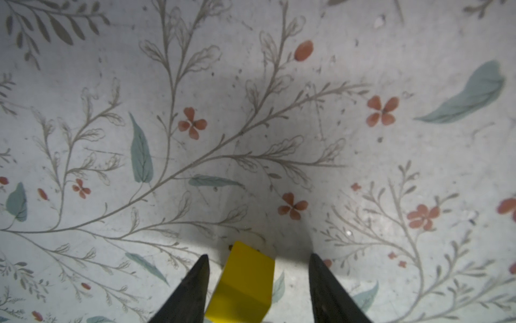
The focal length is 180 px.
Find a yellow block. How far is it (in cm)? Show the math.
Pixel: (242, 294)
Edge pixels: (219, 279), (271, 301)
Size in pixels = sqrt((271 - 219)^2 + (301 - 279)^2) = 56 px
Real size ≈ 2.5 cm
Distance from the camera = focal length * real size / size in pixels = 180 * 2.5 / 56 = 8.0 cm
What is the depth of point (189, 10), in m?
0.07
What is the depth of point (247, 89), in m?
0.08
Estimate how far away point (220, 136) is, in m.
0.09
